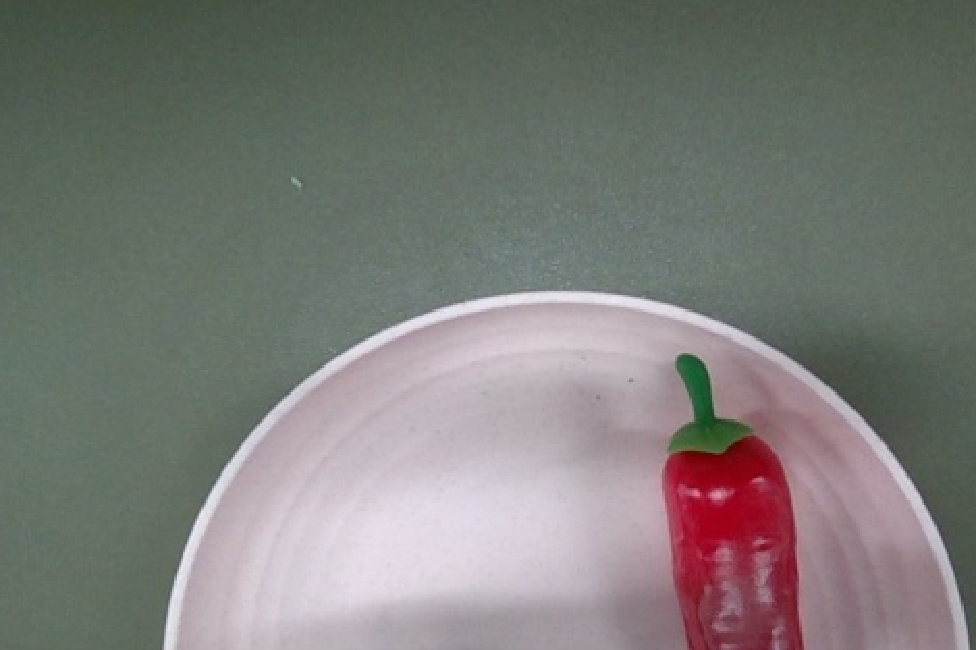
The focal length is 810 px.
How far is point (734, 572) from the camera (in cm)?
18.4
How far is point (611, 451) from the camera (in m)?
0.214
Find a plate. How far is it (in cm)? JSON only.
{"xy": [428, 551], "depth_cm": 21.7}
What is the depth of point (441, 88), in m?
0.214
